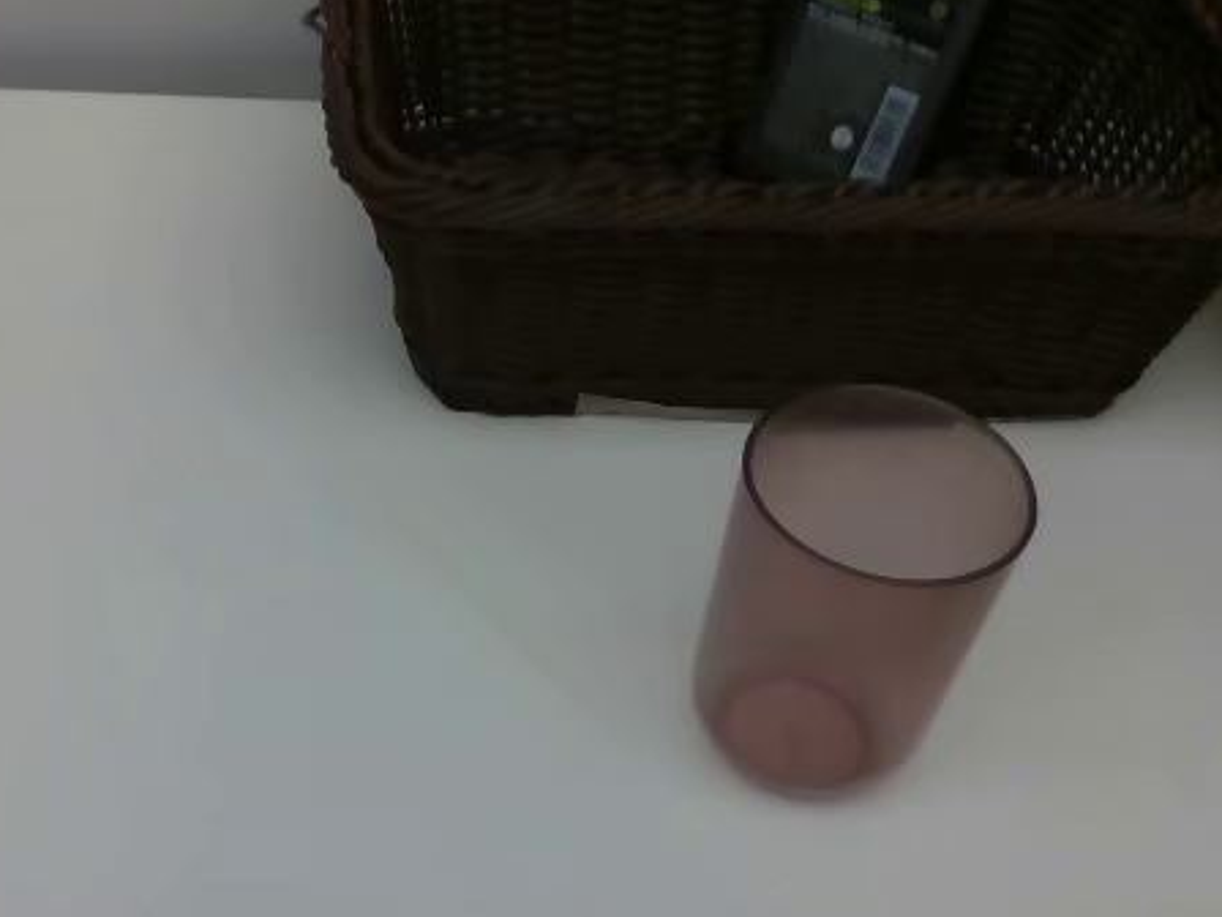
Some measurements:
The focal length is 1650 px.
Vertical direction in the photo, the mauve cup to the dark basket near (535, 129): up.
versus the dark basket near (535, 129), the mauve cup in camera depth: closer
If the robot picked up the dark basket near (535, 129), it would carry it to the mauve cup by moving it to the right in the frame.
